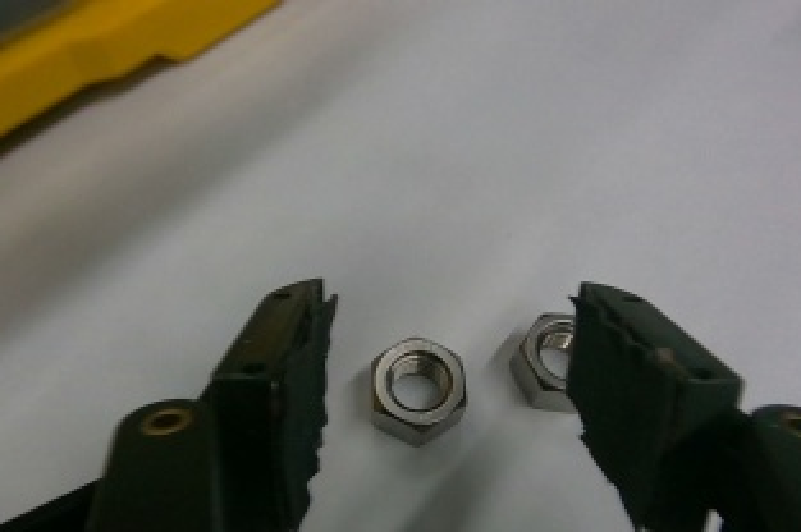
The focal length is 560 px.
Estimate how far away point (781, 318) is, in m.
0.147
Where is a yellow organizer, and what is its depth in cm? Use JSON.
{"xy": [85, 47], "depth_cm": 15.7}
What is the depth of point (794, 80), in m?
0.196
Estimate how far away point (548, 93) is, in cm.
18.6
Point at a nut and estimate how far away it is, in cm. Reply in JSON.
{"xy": [415, 359], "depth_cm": 13.0}
